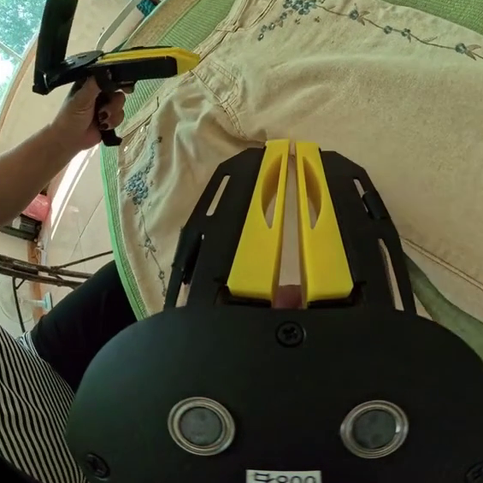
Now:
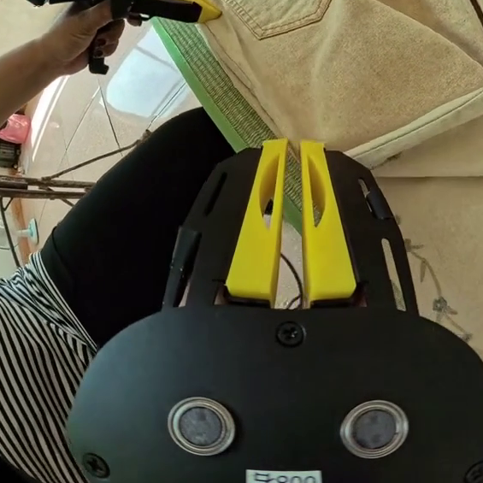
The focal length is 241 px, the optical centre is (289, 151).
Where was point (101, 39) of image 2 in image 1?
moved
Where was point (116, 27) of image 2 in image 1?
moved
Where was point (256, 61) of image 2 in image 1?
[142, 238]
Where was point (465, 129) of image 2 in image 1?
hidden
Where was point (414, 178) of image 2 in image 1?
hidden
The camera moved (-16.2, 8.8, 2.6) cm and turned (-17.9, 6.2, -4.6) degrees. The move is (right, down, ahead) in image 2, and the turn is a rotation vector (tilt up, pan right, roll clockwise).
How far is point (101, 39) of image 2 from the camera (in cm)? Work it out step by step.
In image 1: it moved, so can't triangulate
Estimated depth: about 18.5 cm
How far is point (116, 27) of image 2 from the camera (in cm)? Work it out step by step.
In image 1: it moved, so can't triangulate
Estimated depth: about 18.8 cm
